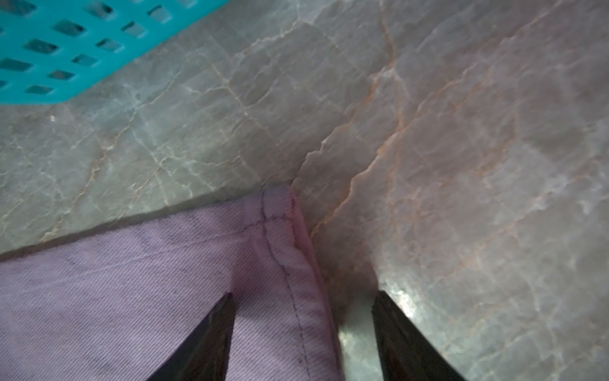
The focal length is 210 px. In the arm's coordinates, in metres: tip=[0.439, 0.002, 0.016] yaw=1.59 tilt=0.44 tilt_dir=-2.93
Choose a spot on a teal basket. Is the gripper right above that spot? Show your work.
Teal basket: at (49, 43)
Where the gripper would land: (302, 305)
Error right in the picture ≈ -0.074 m
Error up in the picture ≈ 0.091 m
Picture right, in the arm's axes = (cos(yaw), sin(yaw)) = (cos(1.59), sin(1.59)) = (-0.019, 1.000)
Picture up, in the arm's axes = (-sin(yaw), cos(yaw)) = (-1.000, -0.019)
Move = error right · picture right + error up · picture up = -0.074 · (-0.019, 1.000) + 0.091 · (-1.000, -0.019) = (-0.090, -0.076) m
Target = tip + move = (0.439, 0.002) + (-0.090, -0.076) = (0.349, -0.074) m
Length of the move = √((-0.090)² + (-0.076)²) = 0.118 m
Lined up (within 0.02 m)? 0.118 ≥ 0.02, so no
